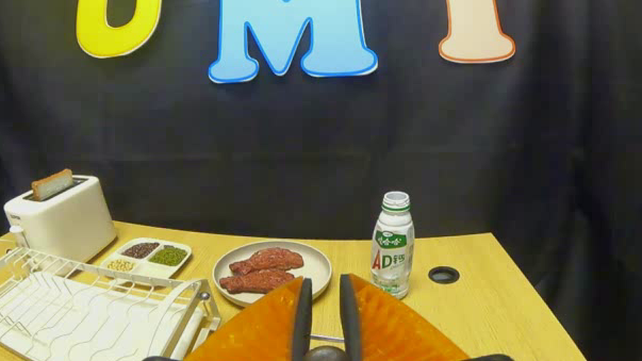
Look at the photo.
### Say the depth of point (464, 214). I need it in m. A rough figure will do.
0.69 m

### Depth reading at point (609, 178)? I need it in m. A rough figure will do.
0.55 m

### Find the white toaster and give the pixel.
(61, 217)

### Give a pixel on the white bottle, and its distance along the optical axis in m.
(392, 243), 0.46 m

